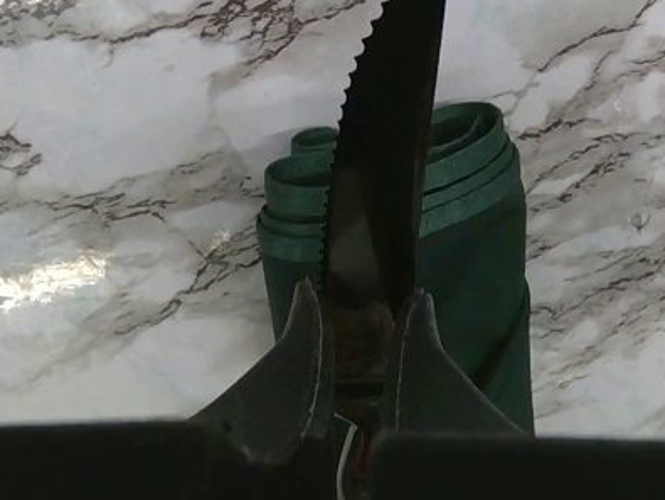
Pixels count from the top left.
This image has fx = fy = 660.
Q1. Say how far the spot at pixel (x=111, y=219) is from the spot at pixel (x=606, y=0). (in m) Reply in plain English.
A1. That's roughly 0.164 meters.

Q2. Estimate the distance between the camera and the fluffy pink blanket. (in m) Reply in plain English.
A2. I don't see any fluffy pink blanket in this image.

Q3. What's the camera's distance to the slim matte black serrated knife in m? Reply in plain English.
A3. 0.122 meters, roughly.

